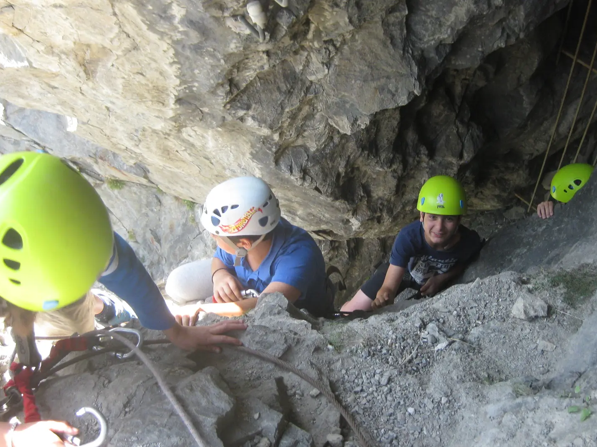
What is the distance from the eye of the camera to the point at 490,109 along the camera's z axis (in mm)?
5434

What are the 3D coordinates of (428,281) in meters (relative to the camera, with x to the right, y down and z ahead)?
(1.33, 0.60, 5.11)

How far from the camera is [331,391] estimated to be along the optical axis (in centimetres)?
238

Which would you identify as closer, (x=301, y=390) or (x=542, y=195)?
(x=301, y=390)

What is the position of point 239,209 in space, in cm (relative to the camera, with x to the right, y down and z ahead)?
(-41, -10, 362)

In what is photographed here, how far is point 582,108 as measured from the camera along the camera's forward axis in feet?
17.9

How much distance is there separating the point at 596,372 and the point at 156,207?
7.02 metres

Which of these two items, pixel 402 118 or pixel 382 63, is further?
pixel 402 118

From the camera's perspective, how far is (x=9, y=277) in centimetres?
186

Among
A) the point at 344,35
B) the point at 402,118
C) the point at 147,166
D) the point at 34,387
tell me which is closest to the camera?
the point at 34,387

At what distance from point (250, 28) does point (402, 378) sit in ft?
7.37

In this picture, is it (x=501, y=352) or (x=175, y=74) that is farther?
(x=175, y=74)

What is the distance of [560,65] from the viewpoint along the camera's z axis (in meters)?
5.30

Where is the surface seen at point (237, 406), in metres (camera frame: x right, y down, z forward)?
(-0.26, 0.78, 2.17)

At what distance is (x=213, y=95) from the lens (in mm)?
3836

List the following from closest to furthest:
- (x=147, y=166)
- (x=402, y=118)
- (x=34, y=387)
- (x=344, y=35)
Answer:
(x=34, y=387) < (x=344, y=35) < (x=402, y=118) < (x=147, y=166)

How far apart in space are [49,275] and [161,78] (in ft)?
7.35

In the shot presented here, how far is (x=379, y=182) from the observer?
523cm

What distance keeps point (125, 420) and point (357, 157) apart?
3.24m

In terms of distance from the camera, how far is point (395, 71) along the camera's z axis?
3.75 meters

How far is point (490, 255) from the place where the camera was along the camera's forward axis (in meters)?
4.90

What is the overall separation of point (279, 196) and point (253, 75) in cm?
176

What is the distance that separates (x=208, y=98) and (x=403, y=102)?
4.90 ft
